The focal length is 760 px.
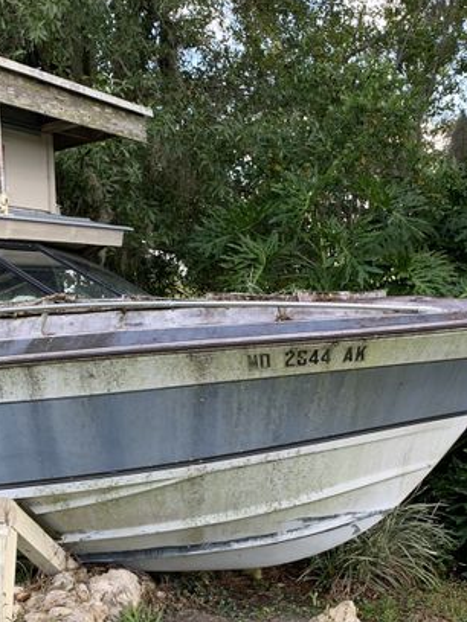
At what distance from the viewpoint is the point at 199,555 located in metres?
4.12

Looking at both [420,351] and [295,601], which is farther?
[295,601]

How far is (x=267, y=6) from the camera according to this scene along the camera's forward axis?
10862 millimetres

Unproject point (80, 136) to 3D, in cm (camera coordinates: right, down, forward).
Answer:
(-124, -141, 657)

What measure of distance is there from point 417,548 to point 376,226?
3122 millimetres

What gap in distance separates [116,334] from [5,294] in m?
1.62

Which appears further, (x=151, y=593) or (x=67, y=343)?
(x=151, y=593)

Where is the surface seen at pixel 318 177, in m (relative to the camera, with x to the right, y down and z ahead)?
(0.79, -1.22, 7.15)

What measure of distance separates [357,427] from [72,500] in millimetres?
1509

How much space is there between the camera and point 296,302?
13.7ft

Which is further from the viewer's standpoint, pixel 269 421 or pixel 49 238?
pixel 49 238

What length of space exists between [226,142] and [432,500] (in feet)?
15.5

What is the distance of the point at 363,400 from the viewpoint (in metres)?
3.74

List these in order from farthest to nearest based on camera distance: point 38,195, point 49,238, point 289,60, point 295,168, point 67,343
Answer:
point 289,60 → point 295,168 → point 38,195 → point 49,238 → point 67,343

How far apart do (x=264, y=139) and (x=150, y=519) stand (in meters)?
5.57

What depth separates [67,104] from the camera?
5.95m

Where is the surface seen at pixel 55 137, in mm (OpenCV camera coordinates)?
(-1444, -1399, 6617)

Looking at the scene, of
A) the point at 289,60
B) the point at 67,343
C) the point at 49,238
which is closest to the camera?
the point at 67,343

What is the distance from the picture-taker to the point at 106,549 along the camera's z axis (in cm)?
419

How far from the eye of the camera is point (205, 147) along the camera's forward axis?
345 inches

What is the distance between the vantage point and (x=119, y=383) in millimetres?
3501

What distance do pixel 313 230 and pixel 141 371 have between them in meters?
3.81

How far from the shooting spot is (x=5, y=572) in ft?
12.4
